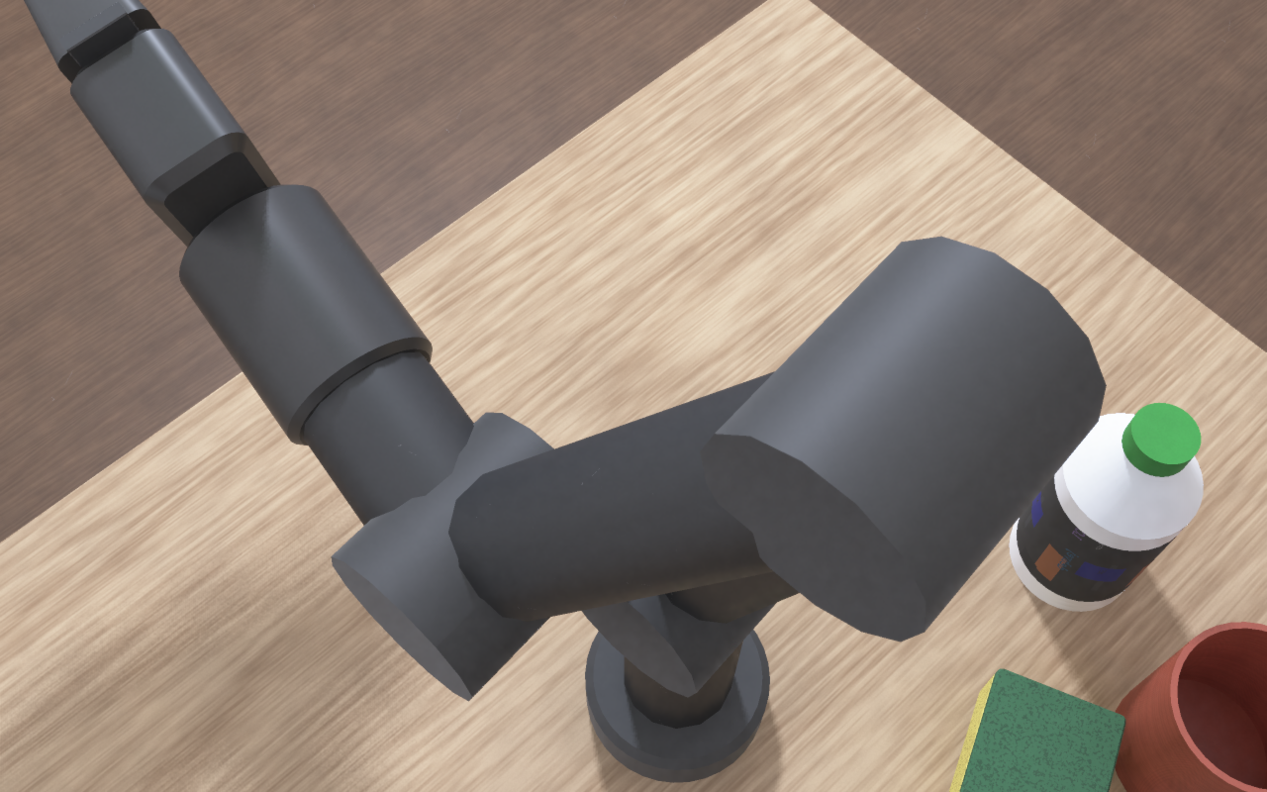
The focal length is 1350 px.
**Question:** Is the bottle @ [1110, 508] at less than 120 centimeters from the camera?
**Answer:** yep

**Question:** please estimate depth for the spot at pixel [324, 406]
No need to be exact.
**Answer:** around 46 centimeters

**Question:** Who's closer to the camera, the spot at pixel [916, 190] or the spot at pixel [1163, 696]?
**Answer:** the spot at pixel [1163, 696]

**Question:** Which is the far one, the spot at pixel [1170, 664] or the spot at pixel [294, 233]?
**Answer:** the spot at pixel [1170, 664]

